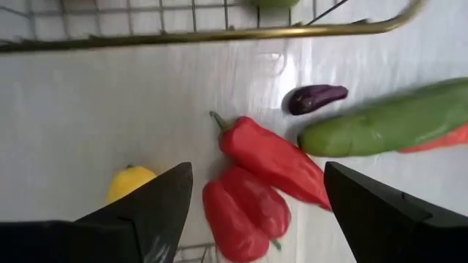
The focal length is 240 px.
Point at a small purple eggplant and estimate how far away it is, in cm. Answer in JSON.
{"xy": [314, 98], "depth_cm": 20.7}
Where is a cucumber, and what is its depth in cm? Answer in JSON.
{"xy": [387, 120], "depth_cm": 19.8}
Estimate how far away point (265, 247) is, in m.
0.188
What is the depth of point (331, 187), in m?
0.099
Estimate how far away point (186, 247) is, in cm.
25.2
